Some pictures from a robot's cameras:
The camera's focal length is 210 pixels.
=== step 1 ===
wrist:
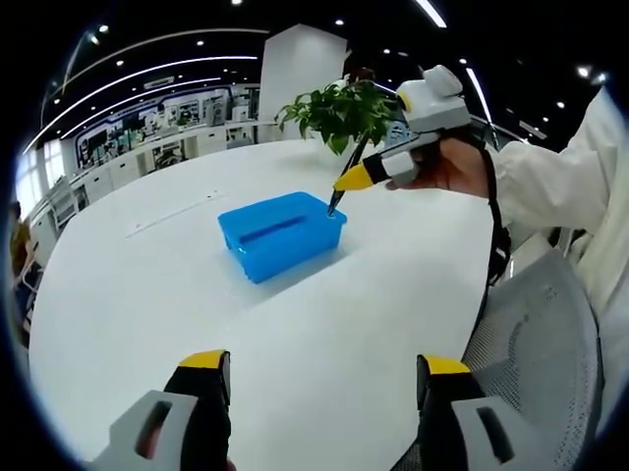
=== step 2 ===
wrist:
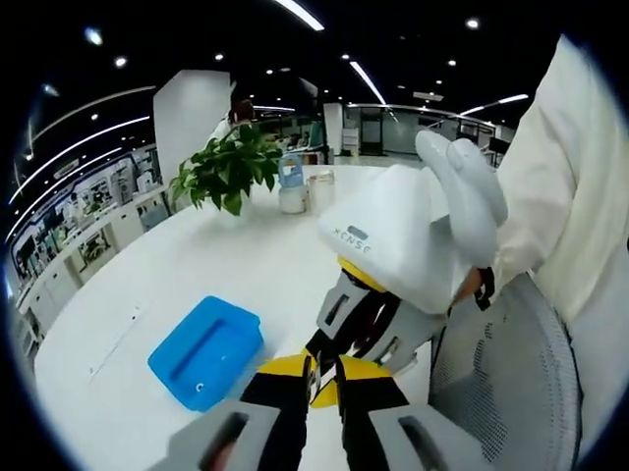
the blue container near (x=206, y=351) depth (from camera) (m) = 0.267
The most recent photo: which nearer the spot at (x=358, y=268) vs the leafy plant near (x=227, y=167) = spot at (x=358, y=268)
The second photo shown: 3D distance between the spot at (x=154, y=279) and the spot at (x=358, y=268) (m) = 0.603
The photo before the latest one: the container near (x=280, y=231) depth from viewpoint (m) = 0.349
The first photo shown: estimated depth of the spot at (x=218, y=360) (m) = 0.085
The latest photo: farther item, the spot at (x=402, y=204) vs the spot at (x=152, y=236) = spot at (x=152, y=236)
